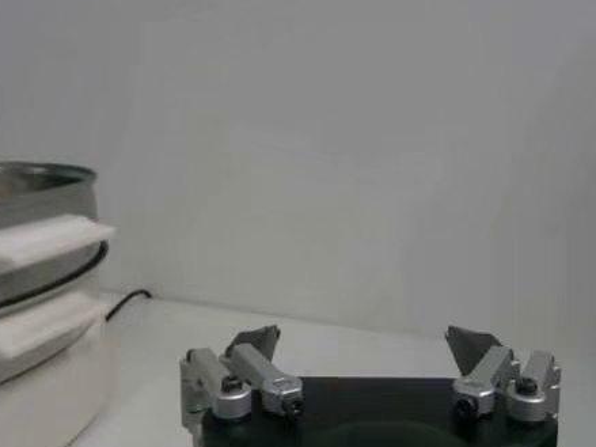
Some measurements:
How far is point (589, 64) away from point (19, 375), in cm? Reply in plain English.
Point (589, 64) and point (19, 375) sit about 58.3 cm from each other.
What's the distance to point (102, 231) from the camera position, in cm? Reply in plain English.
The image puts point (102, 231) at a depth of 34.8 cm.
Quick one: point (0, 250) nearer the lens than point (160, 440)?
yes
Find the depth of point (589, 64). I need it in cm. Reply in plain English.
Relative to the camera, point (589, 64) sits at a depth of 43.3 cm.
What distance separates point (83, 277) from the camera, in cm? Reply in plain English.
The camera is separated from point (83, 277) by 38.0 cm.
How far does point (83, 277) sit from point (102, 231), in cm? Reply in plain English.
The distance from point (102, 231) to point (83, 277) is 5.7 cm.
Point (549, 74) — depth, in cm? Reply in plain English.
In this image, the depth of point (549, 74) is roughly 44.8 cm.
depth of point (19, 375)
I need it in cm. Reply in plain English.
The image puts point (19, 375) at a depth of 34.3 cm.
